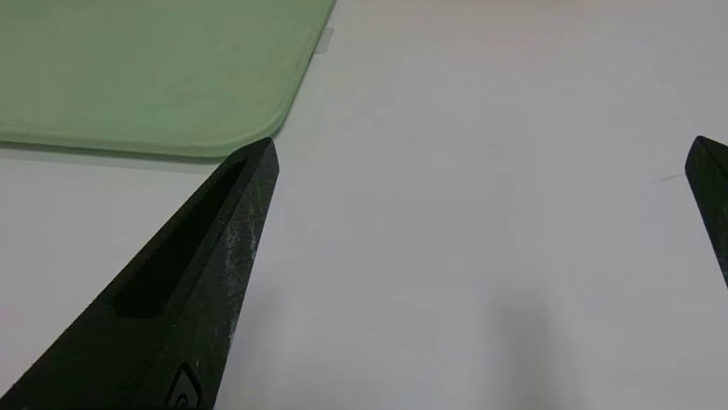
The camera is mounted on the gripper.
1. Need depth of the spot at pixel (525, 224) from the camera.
~235 millimetres
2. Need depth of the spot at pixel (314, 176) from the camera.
~262 millimetres
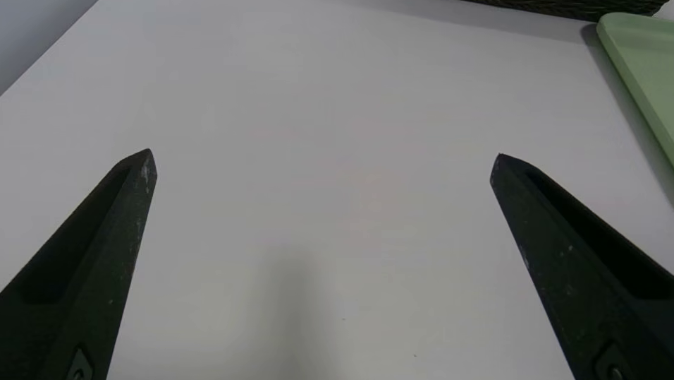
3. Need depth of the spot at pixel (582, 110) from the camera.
~341 millimetres
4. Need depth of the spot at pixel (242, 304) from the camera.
~200 millimetres
